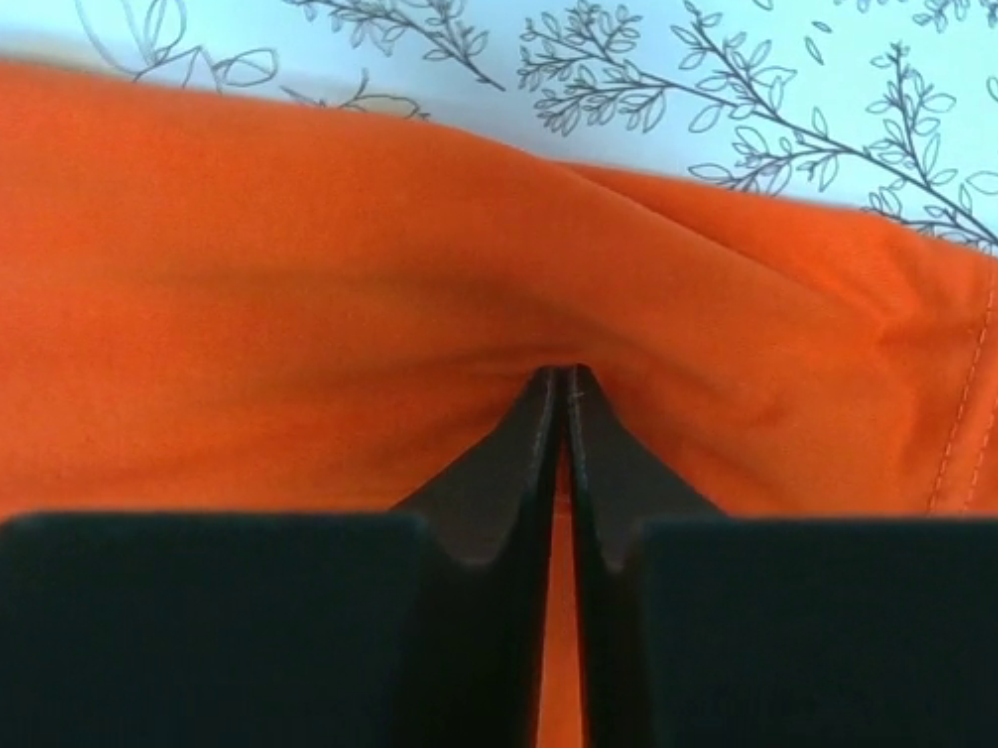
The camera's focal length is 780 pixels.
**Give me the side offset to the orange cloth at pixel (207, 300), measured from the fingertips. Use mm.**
Around 61 millimeters left.

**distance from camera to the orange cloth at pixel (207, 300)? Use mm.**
134 millimeters or so.

